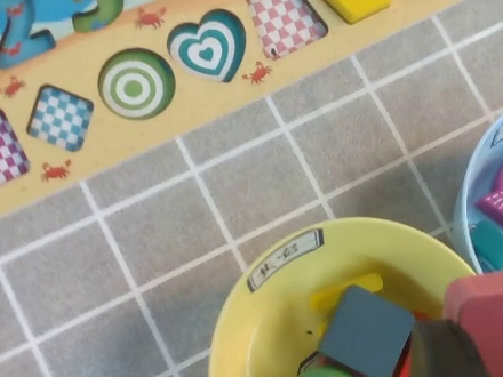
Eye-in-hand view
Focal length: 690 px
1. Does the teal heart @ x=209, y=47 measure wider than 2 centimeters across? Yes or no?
yes
